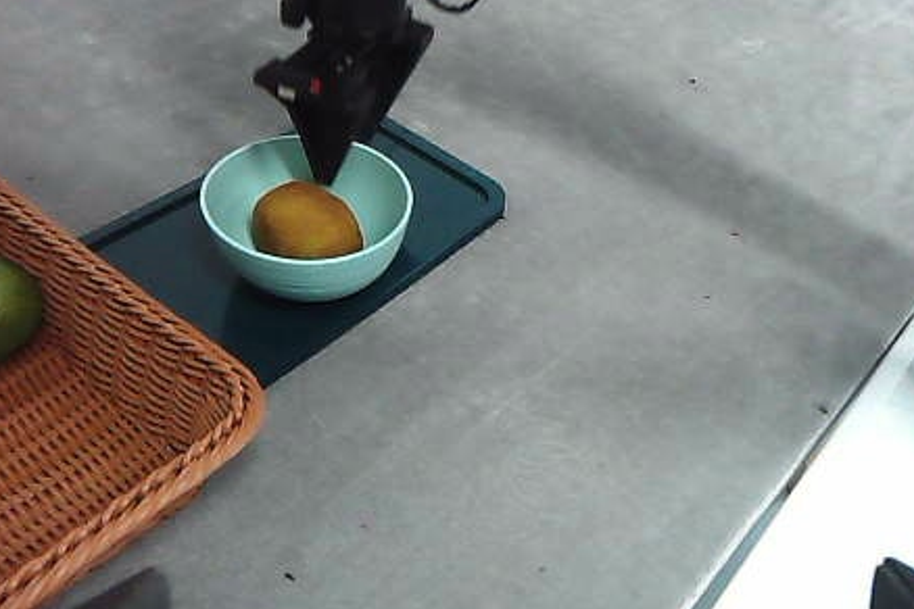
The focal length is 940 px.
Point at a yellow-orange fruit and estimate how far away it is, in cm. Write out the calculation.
Pixel: (307, 220)
Opposite edges: (253, 220), (357, 220)
Size in the image = 357 - 253 = 104 px
Real size ~ 6.1 cm
Depth = focal length * real size / size in the image = 940 * 6.1 / 104 = 55.1 cm
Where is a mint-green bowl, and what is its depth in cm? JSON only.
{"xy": [291, 278], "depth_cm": 53.8}
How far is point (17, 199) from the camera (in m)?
0.519
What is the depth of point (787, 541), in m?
0.498
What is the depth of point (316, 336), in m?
0.557
